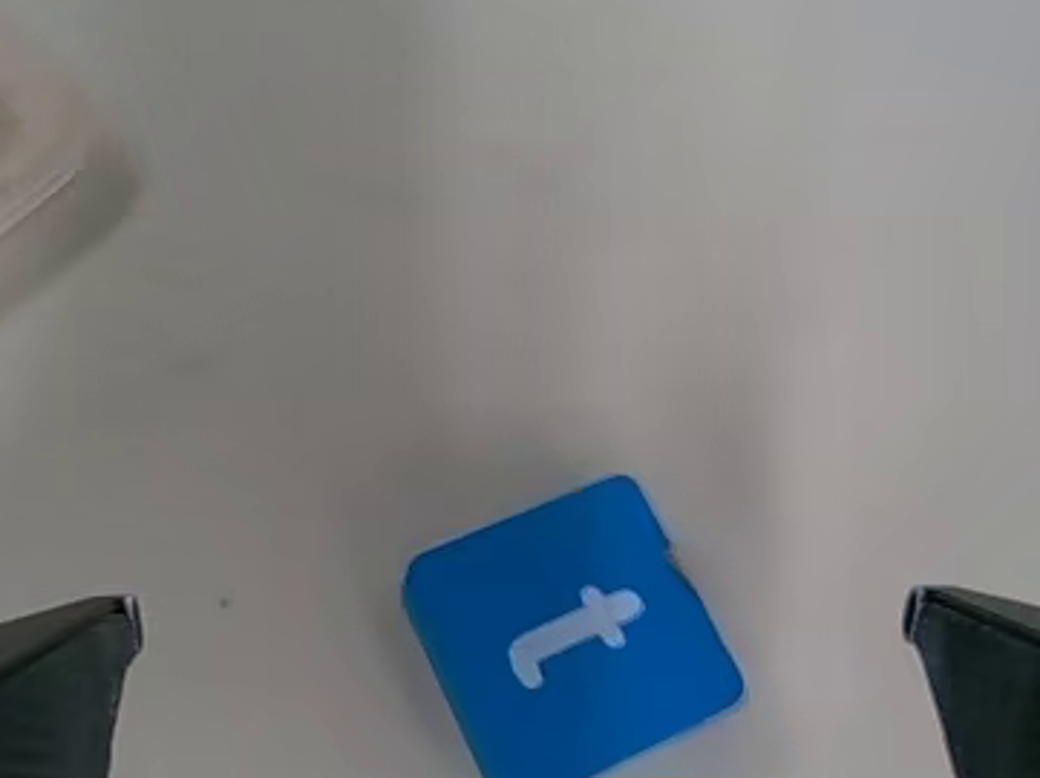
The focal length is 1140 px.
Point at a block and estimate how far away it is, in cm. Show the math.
Pixel: (574, 644)
Edges: (510, 520), (629, 760)
Size in the image = √((629 - 510)² + (760 - 520)²) = 268 px
Physical size ≈ 3.4 cm
Depth = focal length · physical size / size in the image = 1140 · 3.4 / 268 = 14.5 cm
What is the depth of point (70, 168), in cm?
17.3
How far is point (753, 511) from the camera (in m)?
0.17
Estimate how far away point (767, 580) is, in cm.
16.8
